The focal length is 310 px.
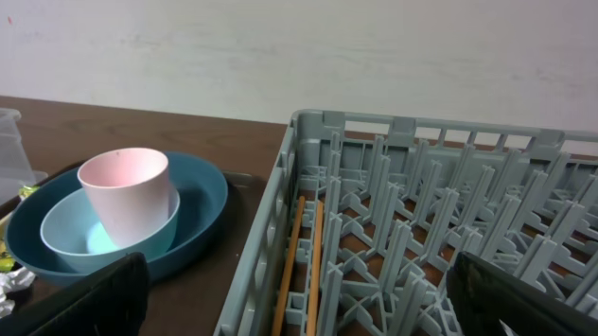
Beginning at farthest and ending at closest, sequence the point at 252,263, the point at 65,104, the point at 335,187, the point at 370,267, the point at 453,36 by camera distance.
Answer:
the point at 65,104 → the point at 453,36 → the point at 335,187 → the point at 370,267 → the point at 252,263

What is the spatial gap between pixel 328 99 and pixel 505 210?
1.226ft

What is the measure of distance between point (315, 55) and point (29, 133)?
533 millimetres

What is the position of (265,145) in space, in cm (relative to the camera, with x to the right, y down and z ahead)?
(-5.9, -4.0, 54.1)

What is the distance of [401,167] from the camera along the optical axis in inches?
16.98

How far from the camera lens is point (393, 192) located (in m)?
0.284

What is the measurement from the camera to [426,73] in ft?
1.770

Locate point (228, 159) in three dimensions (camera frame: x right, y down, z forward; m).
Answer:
(-0.114, -0.014, 0.495)

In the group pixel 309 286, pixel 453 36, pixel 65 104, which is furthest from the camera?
pixel 65 104

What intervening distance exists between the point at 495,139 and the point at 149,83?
0.687 metres

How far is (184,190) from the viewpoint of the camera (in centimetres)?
39.5

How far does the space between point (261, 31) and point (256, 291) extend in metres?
0.476

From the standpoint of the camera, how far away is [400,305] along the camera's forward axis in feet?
0.688

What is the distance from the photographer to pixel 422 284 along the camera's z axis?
0.189 m

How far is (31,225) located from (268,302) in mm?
235

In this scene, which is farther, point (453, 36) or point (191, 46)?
point (191, 46)

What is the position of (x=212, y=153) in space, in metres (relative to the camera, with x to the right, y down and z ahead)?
(-0.144, -0.024, 0.508)

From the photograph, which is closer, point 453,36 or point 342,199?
point 342,199

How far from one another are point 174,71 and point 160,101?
7.9cm

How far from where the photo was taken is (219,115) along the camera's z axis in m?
0.638

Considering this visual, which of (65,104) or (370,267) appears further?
(65,104)

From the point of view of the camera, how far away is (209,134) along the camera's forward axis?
0.568 m

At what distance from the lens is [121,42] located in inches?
23.30
